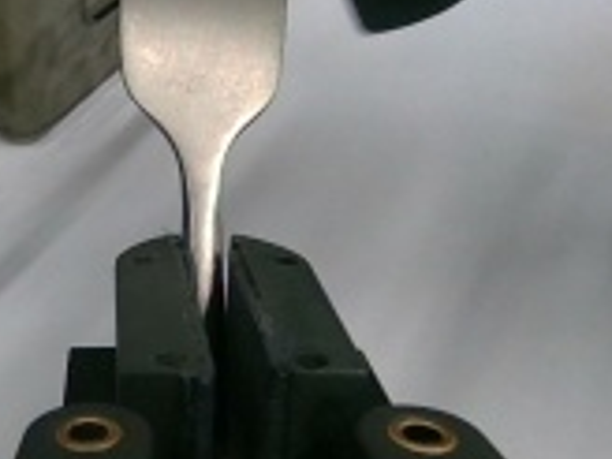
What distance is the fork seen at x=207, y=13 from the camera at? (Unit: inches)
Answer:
~5 in
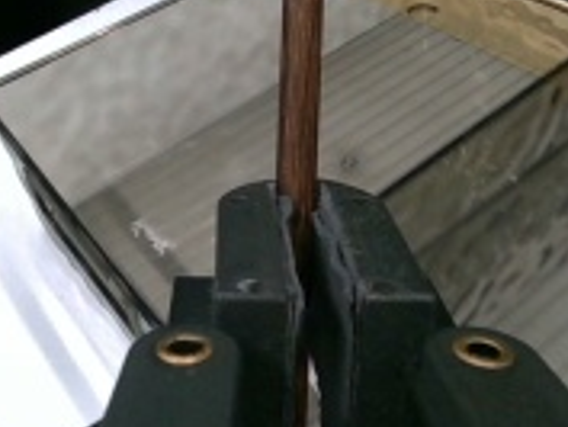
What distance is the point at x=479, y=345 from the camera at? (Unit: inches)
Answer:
~3 in
